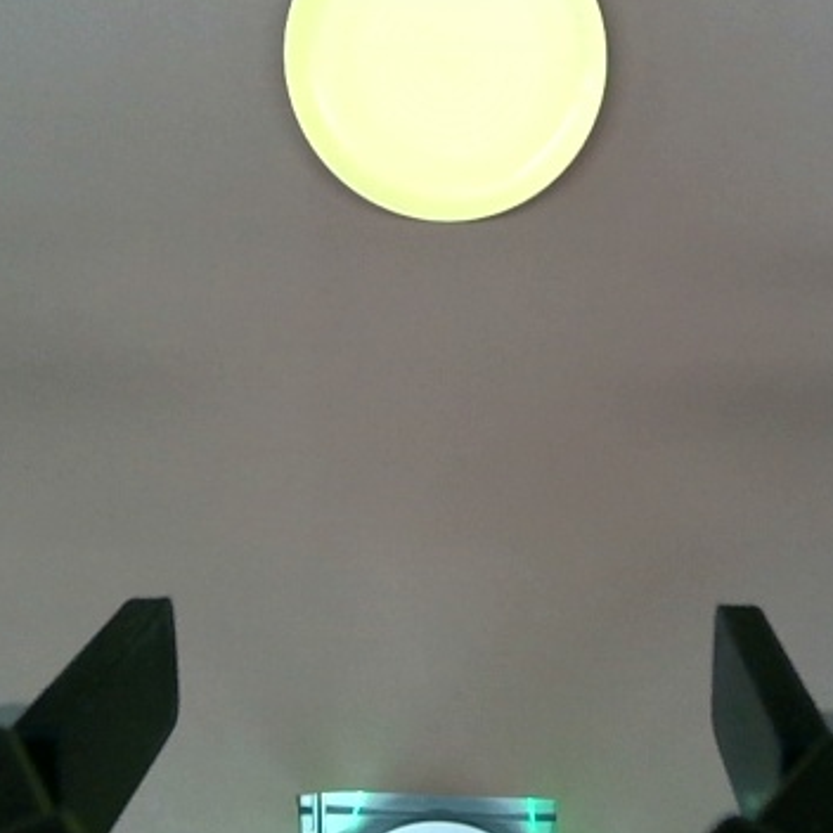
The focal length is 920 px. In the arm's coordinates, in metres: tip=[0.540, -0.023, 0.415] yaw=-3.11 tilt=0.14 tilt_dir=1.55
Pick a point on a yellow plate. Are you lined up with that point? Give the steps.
Yellow plate: pixel (443, 43)
Where the gripper would land: (494, 222)
Offset right in the image ≈ -0.028 m
Offset up in the image ≈ 0.108 m
Image right, in the arm's axes = (cos(yaw), sin(yaw)) = (cos(-3.11), sin(-3.11)) = (-1.000, -0.032)
Image up, in the arm's axes = (-sin(yaw), cos(yaw)) = (0.032, -1.000)
Move = offset right × image right + offset up × image up = -0.028 × (-1.000, -0.032) + 0.108 × (0.032, -1.000) = (0.031, -0.107) m
Goal = tip + move = (0.540, -0.023) + (0.031, -0.107) = (0.571, -0.130) m
Distance to move = √(0.031² + (-0.107)²) = 0.111 m
Lined up (within 0.02 m)? 0.111 ≥ 0.02, so no
